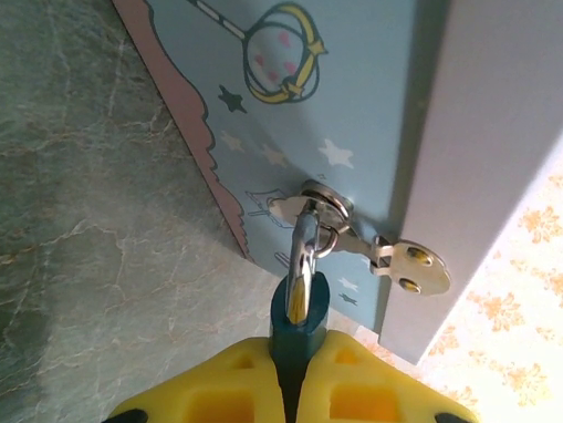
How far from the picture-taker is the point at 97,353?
11.8 cm

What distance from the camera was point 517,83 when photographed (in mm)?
45

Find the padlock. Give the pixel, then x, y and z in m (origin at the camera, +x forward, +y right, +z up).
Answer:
[299,318], at (0.081, 0.003, -0.020)

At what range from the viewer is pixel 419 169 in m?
0.065

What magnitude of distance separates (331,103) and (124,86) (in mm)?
46

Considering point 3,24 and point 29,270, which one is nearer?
point 3,24

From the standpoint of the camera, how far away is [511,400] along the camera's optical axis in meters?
0.573

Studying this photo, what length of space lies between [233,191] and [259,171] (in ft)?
0.072

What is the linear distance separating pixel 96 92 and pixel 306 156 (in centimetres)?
4.2

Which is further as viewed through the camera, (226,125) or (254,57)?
(226,125)

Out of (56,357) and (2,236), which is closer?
(2,236)

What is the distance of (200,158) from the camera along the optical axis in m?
0.112

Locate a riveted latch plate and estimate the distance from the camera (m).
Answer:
[413,266], 0.088 m

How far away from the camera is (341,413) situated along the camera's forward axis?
0.073 m

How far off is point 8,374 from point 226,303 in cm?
9.0

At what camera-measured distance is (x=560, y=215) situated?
62.6 cm

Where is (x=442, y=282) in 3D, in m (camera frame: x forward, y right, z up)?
(0.088, 0.033, -0.014)

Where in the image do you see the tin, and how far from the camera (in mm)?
[268,2], 56 mm

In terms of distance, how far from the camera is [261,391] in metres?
0.070

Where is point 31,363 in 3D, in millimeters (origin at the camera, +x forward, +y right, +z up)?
(99, -57, -34)
